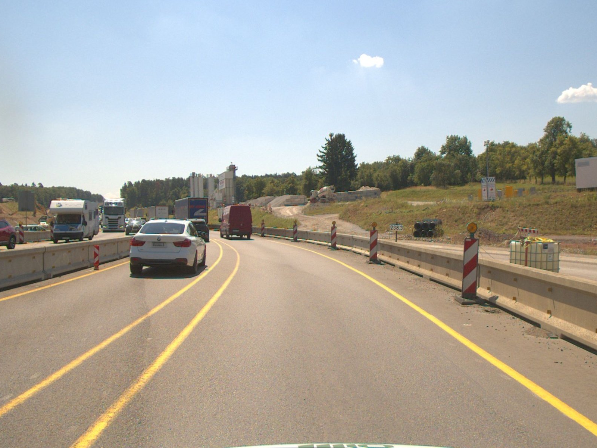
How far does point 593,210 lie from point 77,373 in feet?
183

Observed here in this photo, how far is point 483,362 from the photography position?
21.4 feet

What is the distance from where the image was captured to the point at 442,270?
15.2 meters

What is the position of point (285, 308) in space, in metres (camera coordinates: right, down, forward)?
(-0.22, 1.39, 10.32)

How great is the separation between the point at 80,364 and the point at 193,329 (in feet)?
7.19

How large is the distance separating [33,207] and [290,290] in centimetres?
4281

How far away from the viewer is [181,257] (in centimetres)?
1574

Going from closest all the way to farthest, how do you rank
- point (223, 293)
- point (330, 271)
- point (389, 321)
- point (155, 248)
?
1. point (389, 321)
2. point (223, 293)
3. point (155, 248)
4. point (330, 271)

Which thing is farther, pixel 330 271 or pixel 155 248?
pixel 330 271

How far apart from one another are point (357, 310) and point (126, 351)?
451 centimetres

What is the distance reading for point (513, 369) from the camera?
6.24 metres

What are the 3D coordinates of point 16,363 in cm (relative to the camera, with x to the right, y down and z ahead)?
(-291, 137, 632)

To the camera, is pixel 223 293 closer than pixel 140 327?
No

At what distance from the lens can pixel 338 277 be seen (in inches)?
649

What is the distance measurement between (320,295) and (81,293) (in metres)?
4.83

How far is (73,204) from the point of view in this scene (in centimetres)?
4413

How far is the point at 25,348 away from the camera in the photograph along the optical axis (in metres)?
7.12

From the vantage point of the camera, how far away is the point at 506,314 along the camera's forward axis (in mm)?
9934

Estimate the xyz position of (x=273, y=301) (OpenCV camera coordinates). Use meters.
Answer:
(-0.47, 1.38, 11.24)

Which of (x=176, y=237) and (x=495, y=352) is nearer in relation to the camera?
(x=495, y=352)

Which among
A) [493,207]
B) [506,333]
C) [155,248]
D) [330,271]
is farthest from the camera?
[493,207]

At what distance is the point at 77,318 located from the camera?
9.25 meters

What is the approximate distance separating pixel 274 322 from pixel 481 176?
62.1 metres
